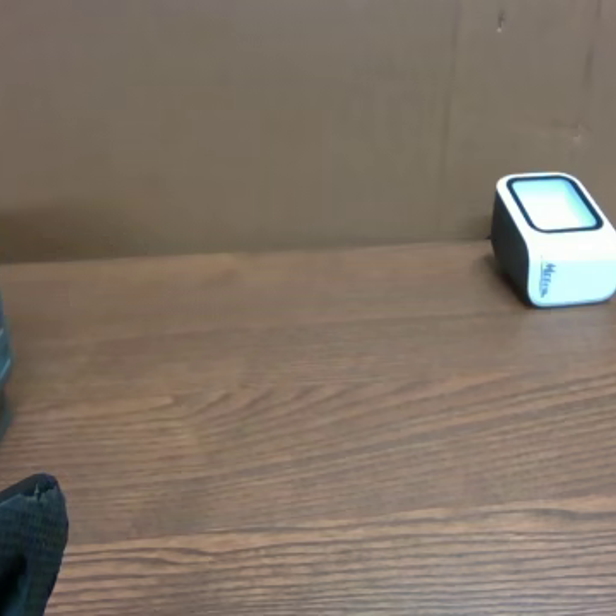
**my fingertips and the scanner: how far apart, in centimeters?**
The scanner sits 44.6 cm from the gripper's fingertips.

